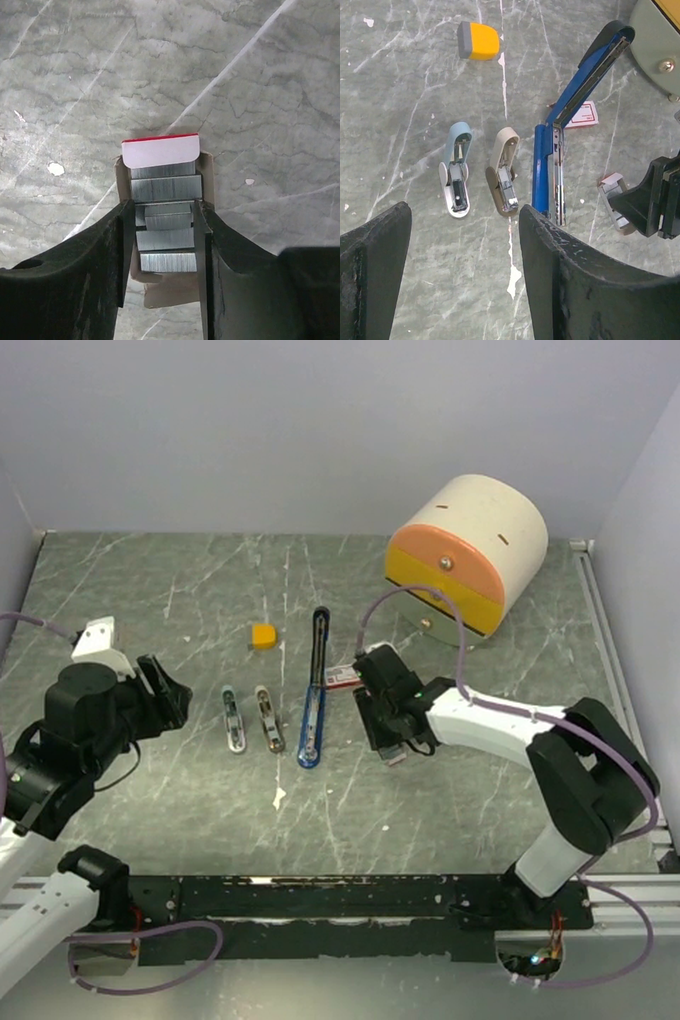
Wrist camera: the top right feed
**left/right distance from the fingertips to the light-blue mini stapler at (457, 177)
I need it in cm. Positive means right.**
-1.7

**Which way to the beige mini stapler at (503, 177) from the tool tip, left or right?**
right

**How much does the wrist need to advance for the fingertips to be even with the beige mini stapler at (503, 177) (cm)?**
14.9

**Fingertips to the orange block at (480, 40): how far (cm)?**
30.9

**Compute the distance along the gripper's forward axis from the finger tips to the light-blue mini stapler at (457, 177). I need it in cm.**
13.6

